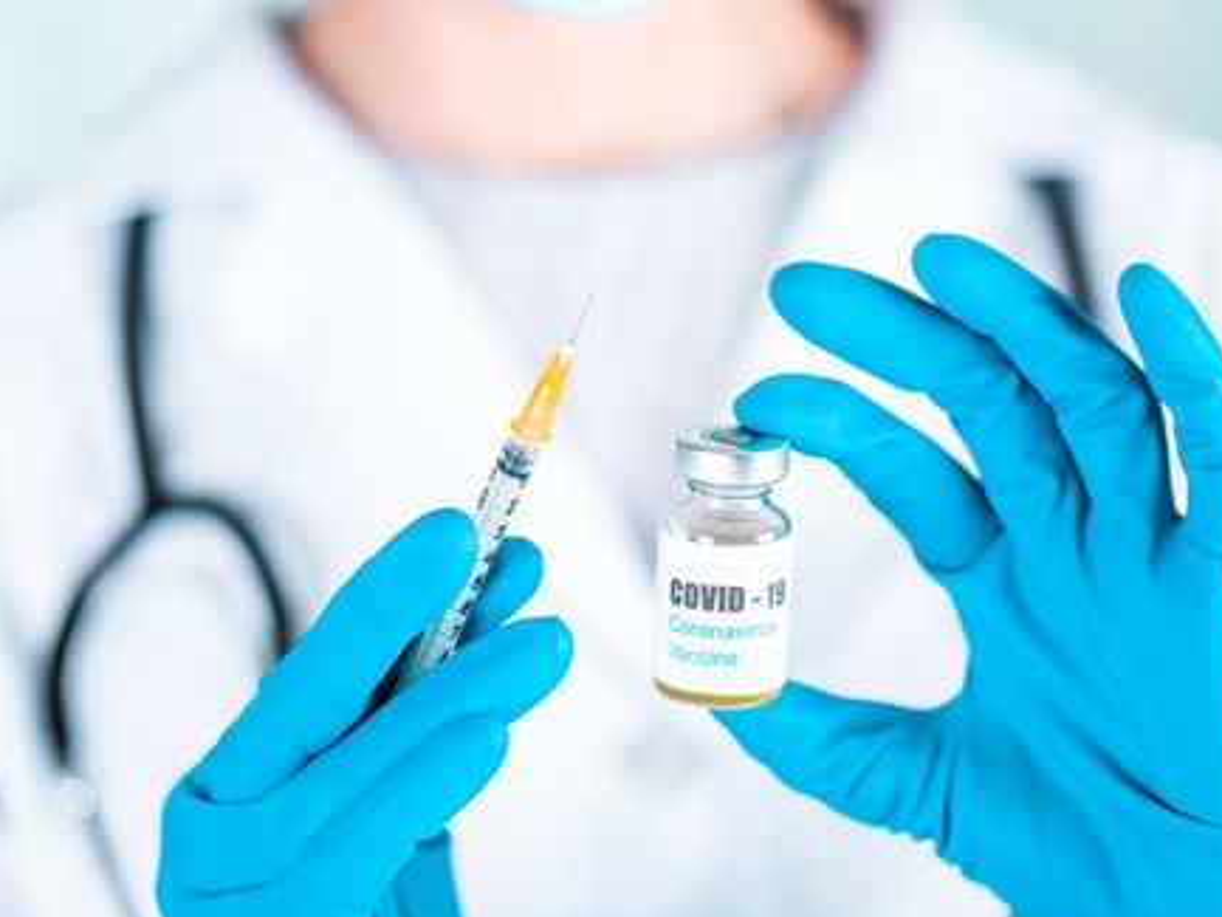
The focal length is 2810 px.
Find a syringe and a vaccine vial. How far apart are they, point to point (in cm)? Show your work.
Syringe: pixel (498, 506), depth ≈ 52.3 cm
Vaccine vial: pixel (723, 571), depth ≈ 51.3 cm
Offset across the image ≈ 4.3 cm
Depth offset = 52.3 - 51.3 = 1.0 cm
Distance = √(offset across the image² + depth offset²) = √(4.3² + 1.0²) = 4.4 cm
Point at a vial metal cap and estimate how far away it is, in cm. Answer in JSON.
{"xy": [732, 458], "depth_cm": 50.5}
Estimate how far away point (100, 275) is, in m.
0.651
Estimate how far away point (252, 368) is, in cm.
64.5
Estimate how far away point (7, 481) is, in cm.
64.0
